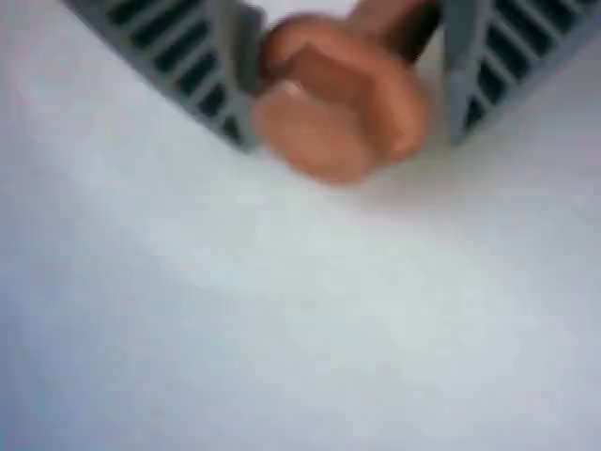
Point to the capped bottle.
Not in frame
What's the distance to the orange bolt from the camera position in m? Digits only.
0.083
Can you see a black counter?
No
